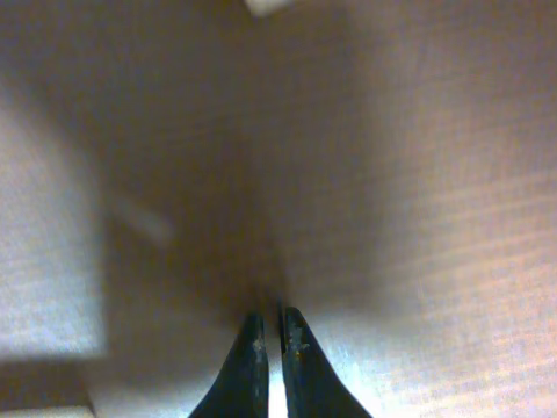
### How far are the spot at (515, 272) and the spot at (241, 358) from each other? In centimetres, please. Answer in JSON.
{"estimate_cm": 8.5}

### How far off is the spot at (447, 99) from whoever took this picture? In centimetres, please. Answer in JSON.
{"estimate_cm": 10.3}

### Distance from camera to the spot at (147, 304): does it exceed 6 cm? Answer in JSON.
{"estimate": true}

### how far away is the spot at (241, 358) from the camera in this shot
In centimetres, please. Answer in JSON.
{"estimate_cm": 7.1}

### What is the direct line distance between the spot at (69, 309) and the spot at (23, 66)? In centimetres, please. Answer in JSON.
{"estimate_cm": 6.0}

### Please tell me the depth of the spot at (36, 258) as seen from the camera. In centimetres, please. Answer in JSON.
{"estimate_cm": 9.1}

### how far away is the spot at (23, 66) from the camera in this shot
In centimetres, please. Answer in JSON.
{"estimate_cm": 8.7}

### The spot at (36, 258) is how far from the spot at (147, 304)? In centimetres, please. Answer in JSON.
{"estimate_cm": 3.0}

